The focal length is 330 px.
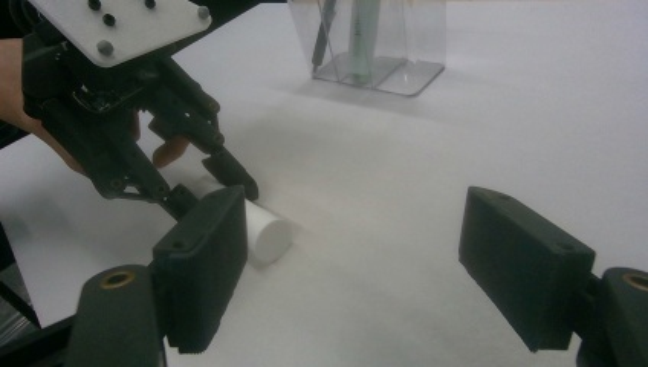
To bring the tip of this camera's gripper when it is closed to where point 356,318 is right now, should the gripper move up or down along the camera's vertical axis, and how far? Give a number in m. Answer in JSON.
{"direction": "down", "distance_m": 0.060}

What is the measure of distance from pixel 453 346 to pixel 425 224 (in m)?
0.068

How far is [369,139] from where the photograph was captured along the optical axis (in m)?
0.258

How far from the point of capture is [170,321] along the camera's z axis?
6.8cm

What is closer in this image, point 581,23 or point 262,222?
point 262,222

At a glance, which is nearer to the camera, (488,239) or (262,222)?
(488,239)

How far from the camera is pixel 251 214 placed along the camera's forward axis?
0.641 feet

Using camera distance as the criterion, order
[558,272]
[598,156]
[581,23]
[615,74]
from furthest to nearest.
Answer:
[581,23] > [615,74] > [598,156] > [558,272]

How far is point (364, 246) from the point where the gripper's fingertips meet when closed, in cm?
8.5

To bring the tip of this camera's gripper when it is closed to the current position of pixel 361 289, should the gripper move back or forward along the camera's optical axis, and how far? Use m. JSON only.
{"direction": "forward", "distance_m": 0.060}

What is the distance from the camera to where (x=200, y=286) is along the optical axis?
6.7cm

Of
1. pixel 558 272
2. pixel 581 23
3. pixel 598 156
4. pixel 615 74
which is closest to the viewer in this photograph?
pixel 558 272

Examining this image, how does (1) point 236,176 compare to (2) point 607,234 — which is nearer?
(2) point 607,234

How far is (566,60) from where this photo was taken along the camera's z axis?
0.876 feet

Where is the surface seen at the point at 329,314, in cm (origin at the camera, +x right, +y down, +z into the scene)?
(0.3, 6.6, 16.8)

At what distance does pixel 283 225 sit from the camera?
193mm

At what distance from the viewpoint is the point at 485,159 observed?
21.4 cm

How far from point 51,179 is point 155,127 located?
196mm

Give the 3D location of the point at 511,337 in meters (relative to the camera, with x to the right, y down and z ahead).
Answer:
(0.080, 0.065, 0.140)

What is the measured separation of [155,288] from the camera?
66mm

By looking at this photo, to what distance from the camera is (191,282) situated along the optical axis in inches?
2.59

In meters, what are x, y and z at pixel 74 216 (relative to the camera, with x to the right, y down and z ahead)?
(-0.215, 0.028, 0.284)

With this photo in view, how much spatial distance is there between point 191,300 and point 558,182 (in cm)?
20.3

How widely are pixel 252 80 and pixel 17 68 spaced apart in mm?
238

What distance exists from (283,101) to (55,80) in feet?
0.658

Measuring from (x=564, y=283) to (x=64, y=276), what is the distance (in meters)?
0.292

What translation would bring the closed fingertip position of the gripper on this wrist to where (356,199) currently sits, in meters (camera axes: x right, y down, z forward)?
(0.013, 0.004, 0.106)
